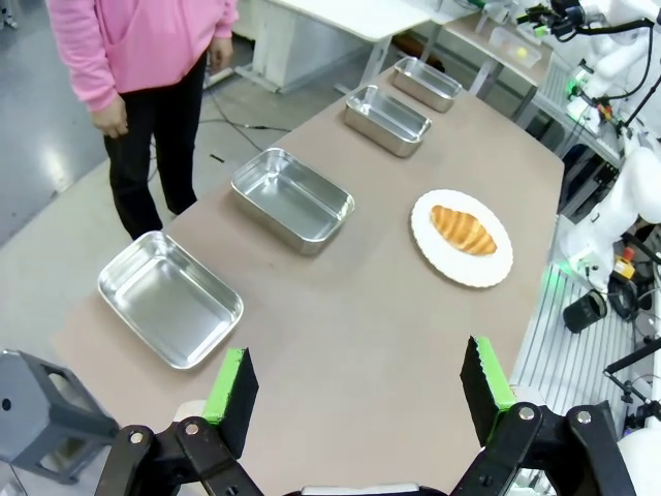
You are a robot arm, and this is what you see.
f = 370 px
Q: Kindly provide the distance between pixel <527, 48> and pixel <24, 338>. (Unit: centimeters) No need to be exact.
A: 271 cm
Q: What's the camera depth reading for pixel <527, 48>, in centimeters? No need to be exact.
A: 159 cm
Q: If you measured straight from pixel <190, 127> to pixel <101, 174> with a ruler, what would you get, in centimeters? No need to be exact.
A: 81 cm
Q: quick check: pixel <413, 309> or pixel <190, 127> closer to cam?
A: pixel <413, 309>
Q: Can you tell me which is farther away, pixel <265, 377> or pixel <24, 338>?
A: pixel <24, 338>
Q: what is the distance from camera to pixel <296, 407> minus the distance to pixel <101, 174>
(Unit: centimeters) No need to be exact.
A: -112 cm
